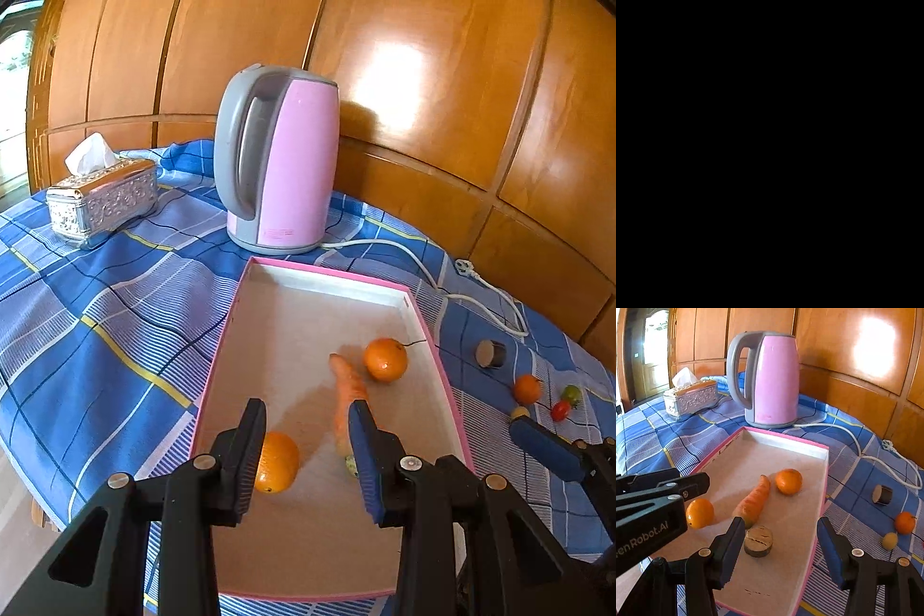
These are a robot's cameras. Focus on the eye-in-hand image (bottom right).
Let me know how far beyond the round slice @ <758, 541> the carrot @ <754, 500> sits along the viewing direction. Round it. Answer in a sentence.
My estimate is 4 cm.
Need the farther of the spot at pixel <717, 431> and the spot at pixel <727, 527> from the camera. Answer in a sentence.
I think the spot at pixel <717, 431>.
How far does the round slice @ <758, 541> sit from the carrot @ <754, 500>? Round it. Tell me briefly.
Around 5 cm, point to point.
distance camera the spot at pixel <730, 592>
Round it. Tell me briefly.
Around 13 cm.
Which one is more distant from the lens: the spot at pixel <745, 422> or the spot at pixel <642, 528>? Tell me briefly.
The spot at pixel <745, 422>, by depth.
